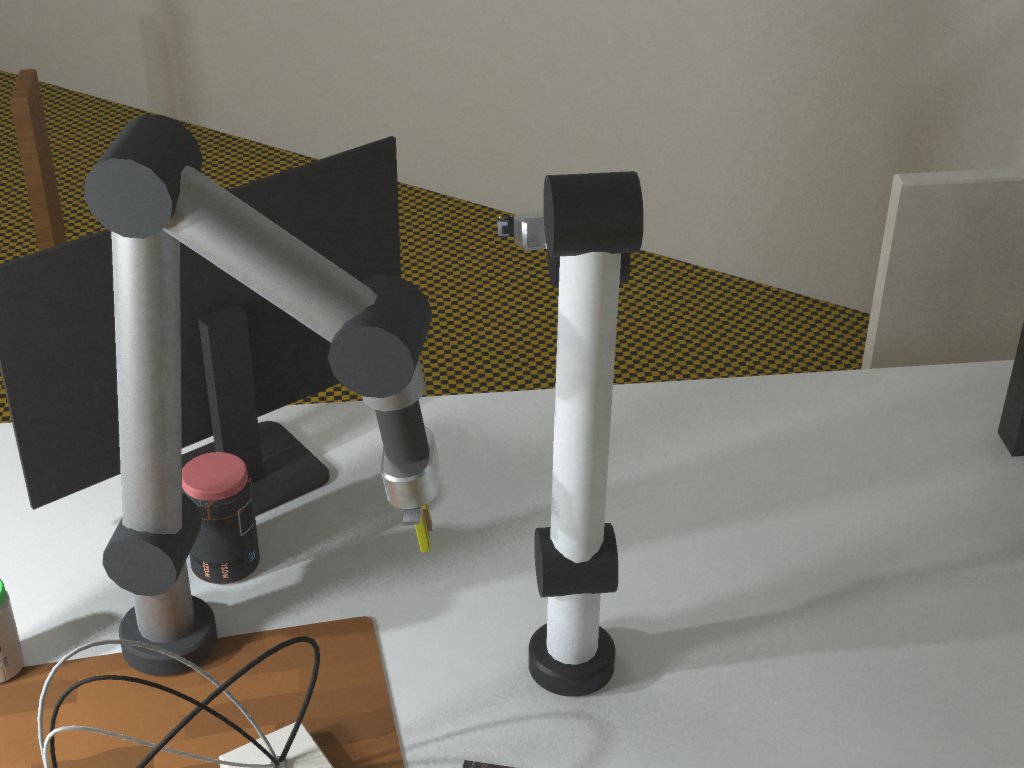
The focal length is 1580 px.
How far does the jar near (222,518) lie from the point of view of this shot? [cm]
194

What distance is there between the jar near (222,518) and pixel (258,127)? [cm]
254

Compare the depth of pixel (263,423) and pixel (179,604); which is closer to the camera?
pixel (179,604)

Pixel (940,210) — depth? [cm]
262

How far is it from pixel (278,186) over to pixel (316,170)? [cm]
6

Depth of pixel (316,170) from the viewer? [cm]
200

